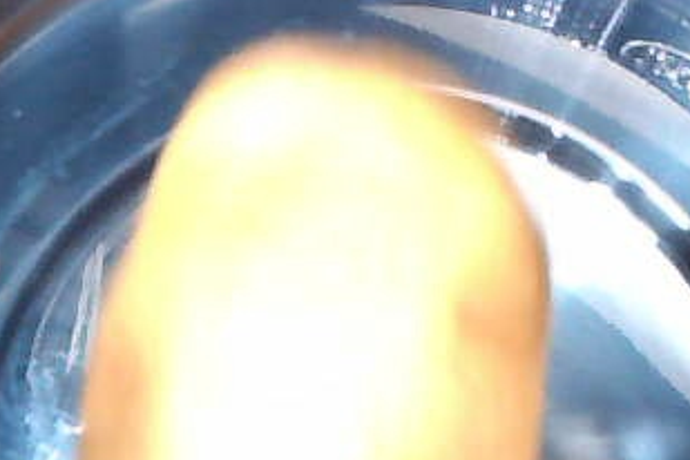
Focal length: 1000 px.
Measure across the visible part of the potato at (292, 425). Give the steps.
Real span: about 4.5 cm
Opposite edges: (82, 410), (541, 443)
Span in the image = sqrt((541 - 82)^2 + (443 - 410)^2) = 460 px
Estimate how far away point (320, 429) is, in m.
0.088
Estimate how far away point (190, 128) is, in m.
0.102
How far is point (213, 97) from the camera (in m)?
0.102
